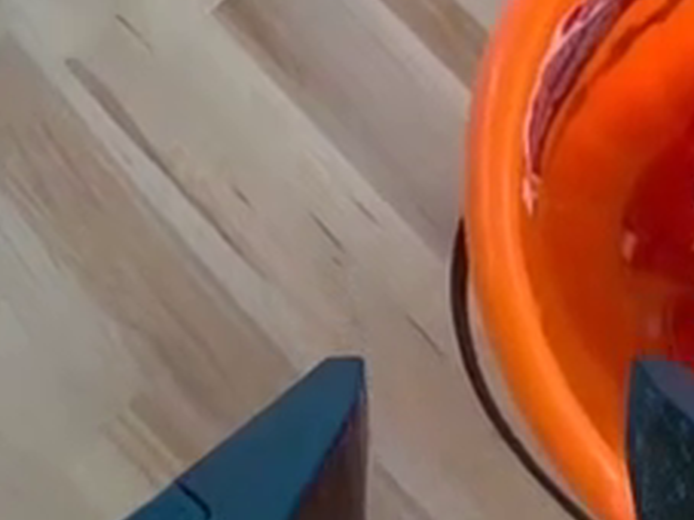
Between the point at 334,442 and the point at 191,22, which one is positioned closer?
the point at 334,442

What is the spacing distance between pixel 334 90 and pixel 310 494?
0.848 feet

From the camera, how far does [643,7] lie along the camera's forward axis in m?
0.23

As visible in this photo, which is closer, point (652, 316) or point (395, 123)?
point (652, 316)

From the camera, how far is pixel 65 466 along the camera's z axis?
0.33m

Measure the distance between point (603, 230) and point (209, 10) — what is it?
0.482ft

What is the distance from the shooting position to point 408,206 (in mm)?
317

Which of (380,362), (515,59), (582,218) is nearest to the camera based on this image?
(515,59)

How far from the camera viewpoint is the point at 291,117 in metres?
0.32

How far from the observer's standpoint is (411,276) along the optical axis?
1.037 ft

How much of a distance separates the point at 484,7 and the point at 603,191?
0.07 meters

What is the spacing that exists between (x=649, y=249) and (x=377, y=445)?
4.12 inches

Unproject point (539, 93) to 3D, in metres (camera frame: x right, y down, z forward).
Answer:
(0.039, -0.034, 0.196)

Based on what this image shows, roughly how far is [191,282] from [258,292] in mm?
22

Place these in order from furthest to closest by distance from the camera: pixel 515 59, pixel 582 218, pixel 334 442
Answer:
1. pixel 582 218
2. pixel 515 59
3. pixel 334 442

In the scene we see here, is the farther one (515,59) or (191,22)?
(191,22)

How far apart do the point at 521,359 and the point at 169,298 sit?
170 mm

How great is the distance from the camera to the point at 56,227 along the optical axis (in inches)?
13.00

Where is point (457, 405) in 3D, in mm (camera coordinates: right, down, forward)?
(35, 46, 313)

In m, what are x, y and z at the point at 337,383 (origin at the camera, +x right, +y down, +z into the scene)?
(-0.001, 0.012, 0.098)

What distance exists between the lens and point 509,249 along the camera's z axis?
0.592 ft

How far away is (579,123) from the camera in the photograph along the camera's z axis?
28.5cm

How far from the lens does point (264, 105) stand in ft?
1.06
